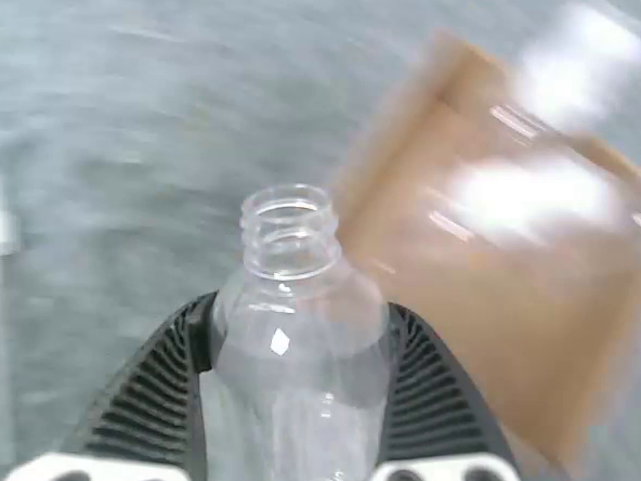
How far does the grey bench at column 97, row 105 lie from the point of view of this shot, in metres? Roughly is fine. 0.28 metres
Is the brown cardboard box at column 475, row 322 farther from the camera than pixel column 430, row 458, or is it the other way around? the brown cardboard box at column 475, row 322
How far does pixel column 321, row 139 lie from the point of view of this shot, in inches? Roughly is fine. 12 inches
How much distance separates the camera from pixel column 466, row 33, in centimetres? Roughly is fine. 33 centimetres
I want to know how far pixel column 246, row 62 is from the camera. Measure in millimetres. 300 millimetres
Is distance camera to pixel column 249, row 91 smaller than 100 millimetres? no
